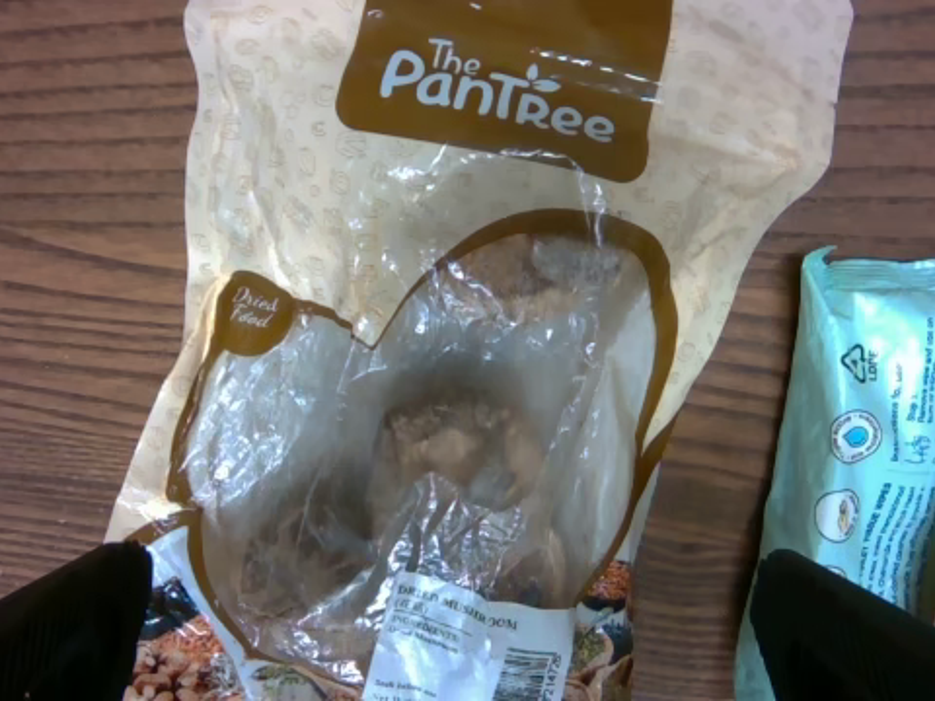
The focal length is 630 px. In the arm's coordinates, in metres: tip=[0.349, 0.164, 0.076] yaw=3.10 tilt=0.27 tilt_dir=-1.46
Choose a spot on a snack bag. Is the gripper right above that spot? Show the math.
Snack bag: at (495, 176)
Where the gripper would land: (465, 442)
Error right in the image: about 0.007 m
Error up in the image: about 0.066 m
Image right, in the arm's axes = (cos(yaw), sin(yaw)) = (cos(3.10), sin(3.10)) = (-0.999, 0.042)
Image up, in the arm's axes = (-sin(yaw), cos(yaw)) = (-0.042, -0.999)
Move = error right * image right + error up * image up = 0.007 * (-0.999, 0.042) + 0.066 * (-0.042, -0.999) = (-0.010, -0.066) m
New position = tip + move = (0.349, 0.164) + (-0.010, -0.066) = (0.339, 0.098) m
Length of the move = sqrt((-0.010)^2 + (-0.066)^2) = 0.067 m
Lined up (within 0.02 m)? 0.067 >= 0.02, so no
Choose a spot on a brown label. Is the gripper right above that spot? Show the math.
Brown label: at (505, 76)
Where the gripper would land: (465, 442)
Error right in the image: about 0.008 m
Error up in the image: about 0.089 m
Image right, in the arm's axes = (cos(yaw), sin(yaw)) = (cos(3.10), sin(3.10)) = (-0.999, 0.042)
Image up, in the arm's axes = (-sin(yaw), cos(yaw)) = (-0.042, -0.999)
Move = error right * image right + error up * image up = 0.008 * (-0.999, 0.042) + 0.089 * (-0.042, -0.999) = (-0.012, -0.089) m
New position = tip + move = (0.349, 0.164) + (-0.012, -0.089) = (0.337, 0.075) m
Length of the move = sqrt((-0.012)^2 + (-0.089)^2) = 0.090 m
Lined up (within 0.02 m)? 0.090 >= 0.02, so no
